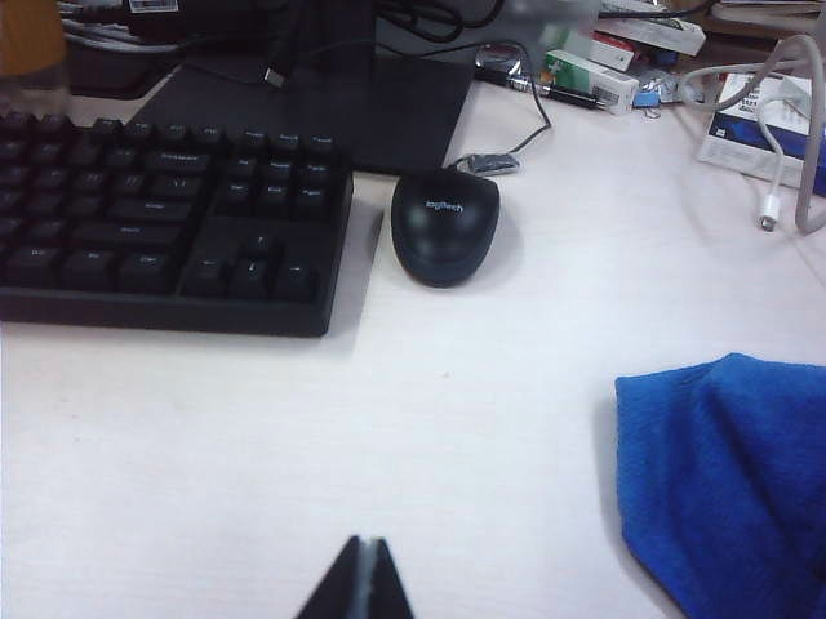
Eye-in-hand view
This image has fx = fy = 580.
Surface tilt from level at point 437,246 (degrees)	37
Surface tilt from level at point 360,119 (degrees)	2
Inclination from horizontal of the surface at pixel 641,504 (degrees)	10
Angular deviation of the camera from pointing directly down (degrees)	49
